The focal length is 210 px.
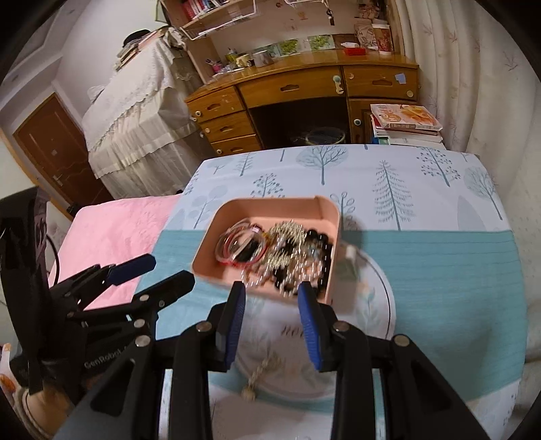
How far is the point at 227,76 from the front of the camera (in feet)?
3.08

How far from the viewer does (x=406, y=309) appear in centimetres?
18.5

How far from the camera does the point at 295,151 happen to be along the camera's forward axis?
0.40 metres

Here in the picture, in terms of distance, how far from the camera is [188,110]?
104.0 centimetres

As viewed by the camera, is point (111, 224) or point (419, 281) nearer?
point (419, 281)

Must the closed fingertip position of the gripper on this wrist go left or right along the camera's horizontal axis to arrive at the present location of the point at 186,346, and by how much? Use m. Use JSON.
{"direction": "left", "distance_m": 0.033}

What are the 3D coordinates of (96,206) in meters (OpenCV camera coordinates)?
(-1.195, -0.178, 1.027)

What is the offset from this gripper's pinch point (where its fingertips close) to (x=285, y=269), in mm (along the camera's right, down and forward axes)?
(16, 8, 122)

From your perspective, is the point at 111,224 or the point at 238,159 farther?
the point at 111,224

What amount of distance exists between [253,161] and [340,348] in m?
0.41

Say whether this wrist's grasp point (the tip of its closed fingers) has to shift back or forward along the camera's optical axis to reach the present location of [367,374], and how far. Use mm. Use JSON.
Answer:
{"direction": "back", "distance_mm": 79}

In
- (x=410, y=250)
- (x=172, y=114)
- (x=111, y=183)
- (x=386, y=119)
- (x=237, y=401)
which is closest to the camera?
(x=237, y=401)

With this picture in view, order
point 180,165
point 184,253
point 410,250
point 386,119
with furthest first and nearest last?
point 180,165 > point 386,119 > point 184,253 > point 410,250

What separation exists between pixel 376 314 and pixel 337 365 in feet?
0.54

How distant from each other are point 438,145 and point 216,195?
0.73 m

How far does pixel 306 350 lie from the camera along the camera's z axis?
199 millimetres

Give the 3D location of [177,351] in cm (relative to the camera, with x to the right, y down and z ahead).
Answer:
(-3.4, 4.3, 6.0)

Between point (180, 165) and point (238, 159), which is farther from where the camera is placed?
point (180, 165)

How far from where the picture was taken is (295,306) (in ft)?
0.76

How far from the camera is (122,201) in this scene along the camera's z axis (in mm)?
857

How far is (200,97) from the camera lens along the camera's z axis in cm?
88.5

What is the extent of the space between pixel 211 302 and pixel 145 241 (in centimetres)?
48.1

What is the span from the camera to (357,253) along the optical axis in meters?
0.24

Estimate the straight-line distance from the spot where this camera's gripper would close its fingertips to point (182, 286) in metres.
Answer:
0.07

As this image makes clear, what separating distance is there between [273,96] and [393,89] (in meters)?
0.56

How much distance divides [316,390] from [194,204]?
15.14 inches

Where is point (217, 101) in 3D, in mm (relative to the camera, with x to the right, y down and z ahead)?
(-278, -685, 895)
